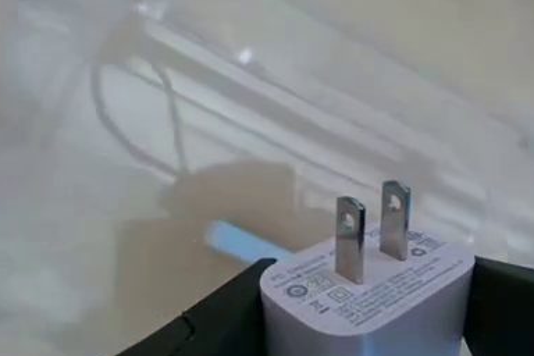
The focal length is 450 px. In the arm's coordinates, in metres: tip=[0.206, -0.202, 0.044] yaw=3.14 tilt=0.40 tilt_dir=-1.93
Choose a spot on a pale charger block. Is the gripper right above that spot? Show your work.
Pale charger block: at (365, 308)
Spot straight below the gripper: (371, 277)
Gap right in the picture ≈ -0.008 m
Gap up in the picture ≈ -0.001 m
Picture right, in the arm's axes = (cos(yaw), sin(yaw)) = (cos(3.14), sin(3.14)) = (-1.000, 0.002)
Picture up, in the arm's axes = (-sin(yaw), cos(yaw)) = (-0.002, -1.000)
Move = gap right * picture right + gap up * picture up = -0.008 * (-1.000, 0.002) + (-0.001) * (-0.002, -1.000) = (0.008, 0.001) m
Goal = tip + move = (0.206, -0.202) + (0.008, 0.001) = (0.214, -0.201) m
Distance to move = sqrt(0.008^2 + 0.001^2) = 0.008 m
Lined up (within 0.02 m)? 0.008 < 0.02, so yes
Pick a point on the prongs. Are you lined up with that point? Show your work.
Prongs: at (352, 248)
Spot straight below the gripper: (371, 277)
Gap right in the picture ≈ -0.008 m
Gap up in the picture ≈ 0.009 m
Picture right, in the arm's axes = (cos(yaw), sin(yaw)) = (cos(3.14), sin(3.14)) = (-1.000, 0.002)
Picture up, in the arm's axes = (-sin(yaw), cos(yaw)) = (-0.002, -1.000)
Move = gap right * picture right + gap up * picture up = -0.008 * (-1.000, 0.002) + 0.009 * (-0.002, -1.000) = (0.008, -0.009) m
Goal = tip + move = (0.206, -0.202) + (0.008, -0.009) = (0.214, -0.211) m
Distance to move = sqrt(0.008^2 + (-0.009)^2) = 0.012 m
Lined up (within 0.02 m)? 0.012 < 0.02, so yes
